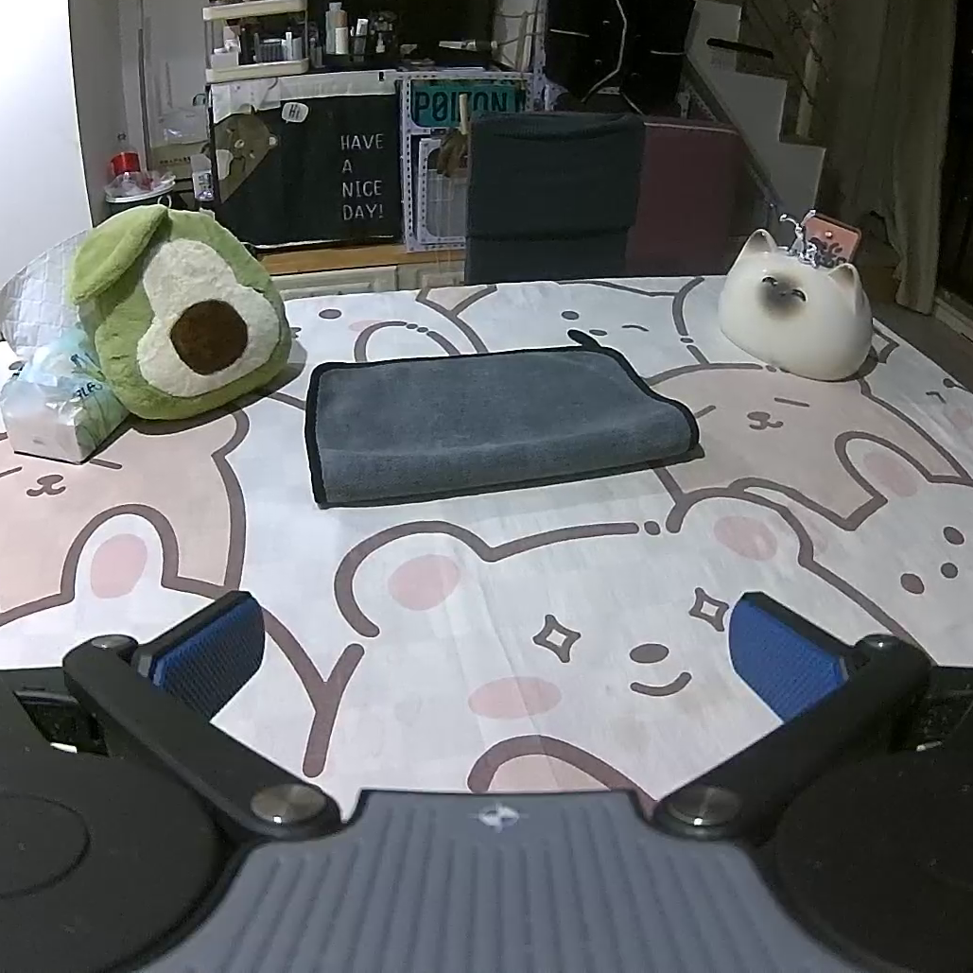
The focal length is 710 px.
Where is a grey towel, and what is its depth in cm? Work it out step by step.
Position in the image: (401, 428)
Opposite edges: (307, 440), (657, 394)
Size in pixels = √((657 − 307)² + (440 − 394)²) = 353 px
Physical size ≈ 29.0 cm
Depth = focal length × physical size / size in pixels = 710 × 29.0 / 353 = 58.3 cm
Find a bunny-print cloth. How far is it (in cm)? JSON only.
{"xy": [537, 637], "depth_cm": 39.6}
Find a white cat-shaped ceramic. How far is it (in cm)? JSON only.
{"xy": [800, 318], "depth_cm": 63.8}
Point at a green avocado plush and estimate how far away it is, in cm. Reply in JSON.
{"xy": [185, 321], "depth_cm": 52.7}
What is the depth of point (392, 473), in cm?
48.0
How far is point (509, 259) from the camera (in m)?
1.41
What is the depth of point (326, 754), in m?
0.32
